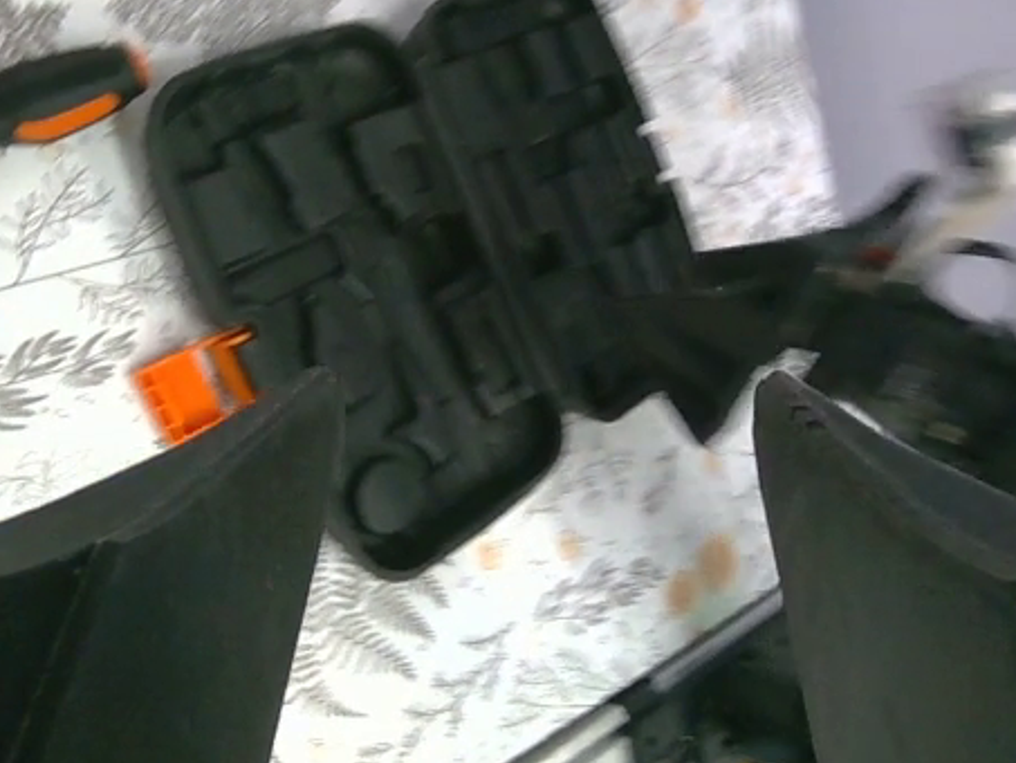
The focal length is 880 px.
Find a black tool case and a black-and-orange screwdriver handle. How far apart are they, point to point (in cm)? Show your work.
Black tool case: at (418, 218), depth ≈ 44.9 cm
Black-and-orange screwdriver handle: at (50, 97), depth ≈ 33.3 cm
Gap across the image ≈ 12.9 cm
Depth gap = 44.9 − 33.3 = 11.6 cm
Distance = √(gap across the image² + depth gap²) = √(12.9² + 11.6²) = 17.3 cm
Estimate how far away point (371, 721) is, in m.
0.419
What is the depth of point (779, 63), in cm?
73.0
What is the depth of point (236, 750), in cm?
10.2
